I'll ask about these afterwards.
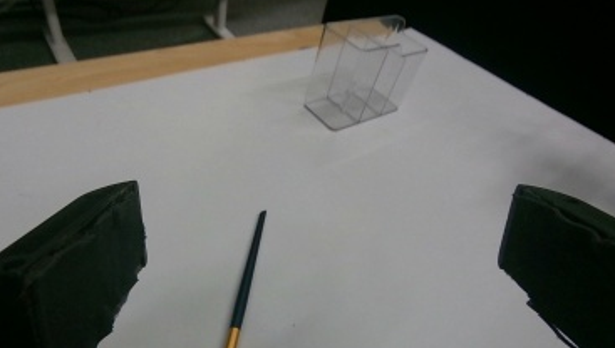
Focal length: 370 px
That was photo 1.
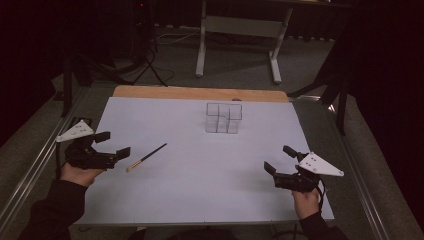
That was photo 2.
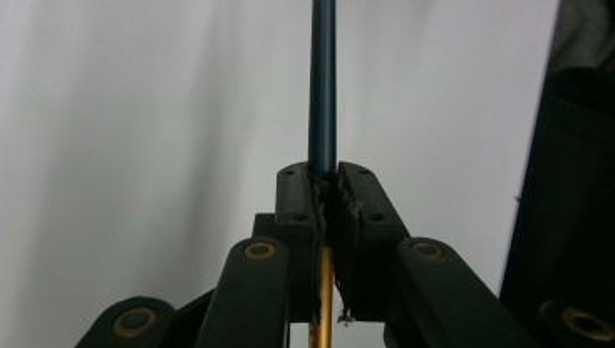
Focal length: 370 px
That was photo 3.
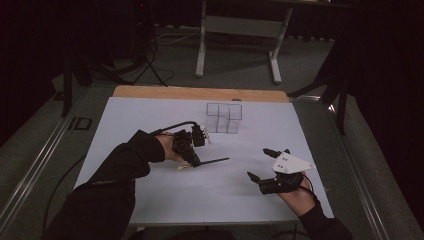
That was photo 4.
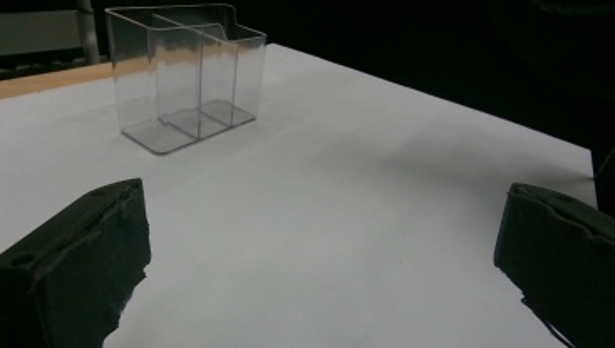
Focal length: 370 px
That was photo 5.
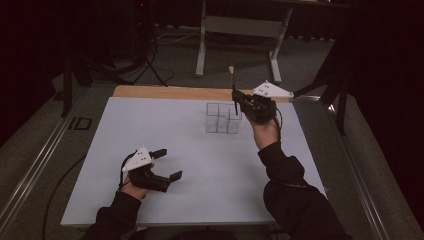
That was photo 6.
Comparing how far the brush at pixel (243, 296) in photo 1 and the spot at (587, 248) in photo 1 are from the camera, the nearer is the spot at (587, 248) in photo 1.
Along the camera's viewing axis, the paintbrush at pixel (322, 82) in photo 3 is 9 cm out.
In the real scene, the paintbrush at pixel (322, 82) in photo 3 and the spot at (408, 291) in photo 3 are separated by 5 cm, point to point.
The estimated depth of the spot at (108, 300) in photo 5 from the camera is 7 cm.
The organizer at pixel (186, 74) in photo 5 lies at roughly 28 cm from the camera.
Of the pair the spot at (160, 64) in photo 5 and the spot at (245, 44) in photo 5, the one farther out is the spot at (245, 44) in photo 5.
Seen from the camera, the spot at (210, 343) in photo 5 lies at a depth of 17 cm.
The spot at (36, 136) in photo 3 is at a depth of 17 cm.
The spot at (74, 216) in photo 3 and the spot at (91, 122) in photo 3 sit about 5 cm from each other.
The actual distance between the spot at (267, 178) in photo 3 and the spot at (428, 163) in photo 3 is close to 9 cm.
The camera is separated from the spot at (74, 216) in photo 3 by 18 cm.
